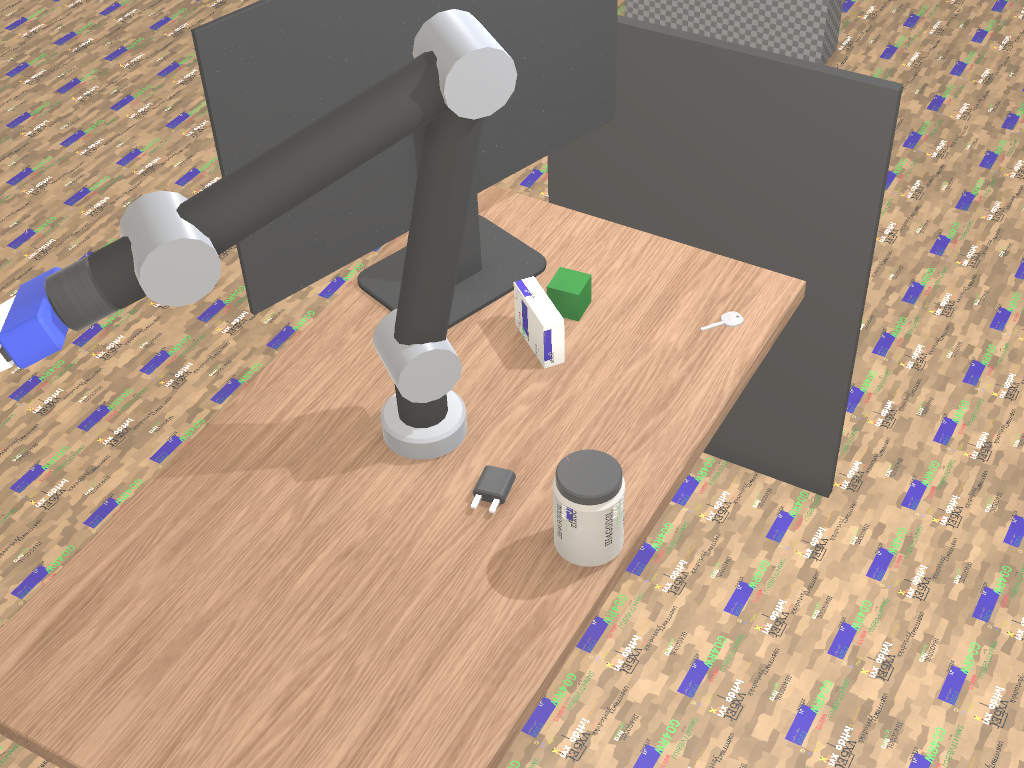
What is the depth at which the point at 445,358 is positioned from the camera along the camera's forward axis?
158.5 centimetres

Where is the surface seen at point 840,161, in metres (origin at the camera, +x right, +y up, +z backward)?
(0.484, 0.328, -2.087)

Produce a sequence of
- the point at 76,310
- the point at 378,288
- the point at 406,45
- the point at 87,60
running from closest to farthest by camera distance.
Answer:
the point at 76,310 < the point at 406,45 < the point at 378,288 < the point at 87,60

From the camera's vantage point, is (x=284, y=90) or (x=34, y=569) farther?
(x=34, y=569)

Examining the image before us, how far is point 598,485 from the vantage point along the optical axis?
1477 mm

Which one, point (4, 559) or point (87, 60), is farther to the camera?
point (87, 60)

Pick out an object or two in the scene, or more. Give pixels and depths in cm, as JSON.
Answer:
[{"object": "plug", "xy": [493, 486], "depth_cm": 161.3}, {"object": "jar", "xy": [588, 508], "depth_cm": 147.7}]

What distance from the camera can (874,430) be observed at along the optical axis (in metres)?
2.66

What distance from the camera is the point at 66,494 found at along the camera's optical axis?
2.61 m

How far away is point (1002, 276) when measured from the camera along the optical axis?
2977 millimetres

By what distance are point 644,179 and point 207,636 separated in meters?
1.14

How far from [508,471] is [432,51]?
498 mm

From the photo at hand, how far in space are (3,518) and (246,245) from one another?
119.1cm

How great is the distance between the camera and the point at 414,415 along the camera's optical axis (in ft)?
5.41

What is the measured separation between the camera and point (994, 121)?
340.4 centimetres

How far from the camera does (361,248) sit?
177.3 cm

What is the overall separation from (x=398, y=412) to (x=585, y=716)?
775 millimetres

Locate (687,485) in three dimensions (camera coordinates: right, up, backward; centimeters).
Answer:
(31.9, -18.5, -257.4)
